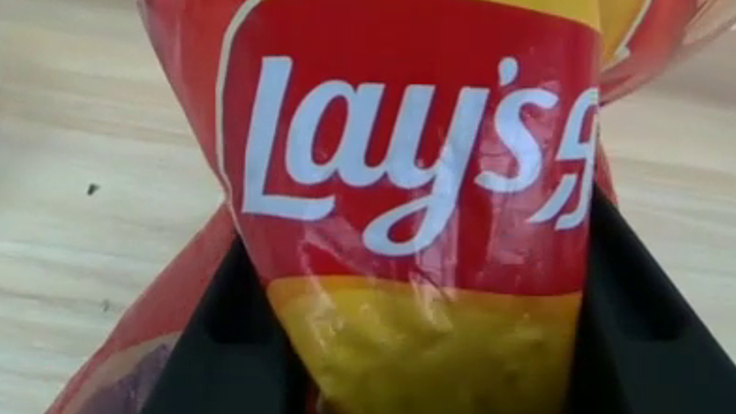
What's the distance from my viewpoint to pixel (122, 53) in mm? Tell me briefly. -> About 360 millimeters from the camera.
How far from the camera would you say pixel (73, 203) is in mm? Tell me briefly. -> It's roughly 275 millimeters from the lens.
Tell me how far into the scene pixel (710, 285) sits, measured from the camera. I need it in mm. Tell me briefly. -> 311 millimeters.
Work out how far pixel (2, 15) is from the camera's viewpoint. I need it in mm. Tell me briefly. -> Depth: 364 millimeters.
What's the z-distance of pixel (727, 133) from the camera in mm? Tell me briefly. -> Its depth is about 413 millimeters.
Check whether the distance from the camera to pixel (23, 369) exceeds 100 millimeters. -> yes
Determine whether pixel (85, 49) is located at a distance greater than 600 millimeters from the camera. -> no
